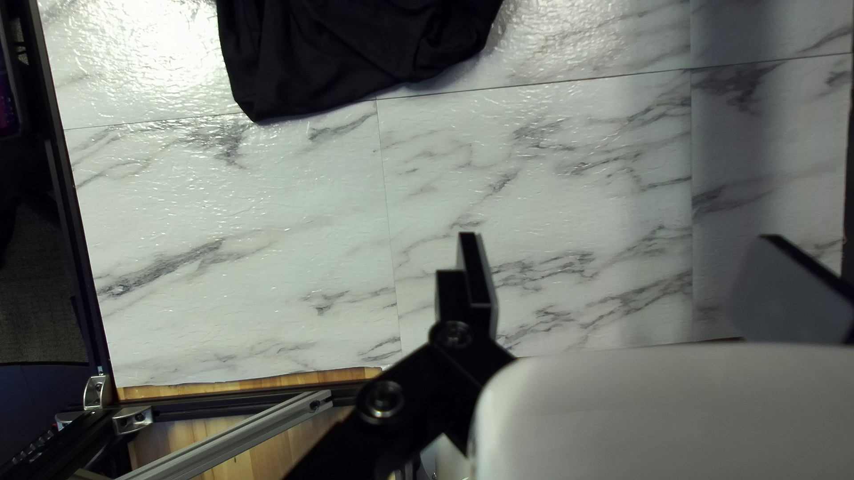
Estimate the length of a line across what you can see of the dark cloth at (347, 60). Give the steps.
Actual span ≈ 22.3 cm
Opposite edges: (224, 60), (461, 60)
Apparent span = 461 - 224 = 237 px
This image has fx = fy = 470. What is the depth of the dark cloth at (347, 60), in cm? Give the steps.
Distance = focal length × actual span / apparent span = 470 × 22.3 / 237 = 44.2 cm
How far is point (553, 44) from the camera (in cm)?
44.8
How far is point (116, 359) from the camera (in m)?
0.493
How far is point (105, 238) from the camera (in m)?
0.473
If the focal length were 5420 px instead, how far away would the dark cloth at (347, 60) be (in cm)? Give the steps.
Distance = focal length × actual span / apparent span = 5420 × 22.3 / 237 = 510.0 cm
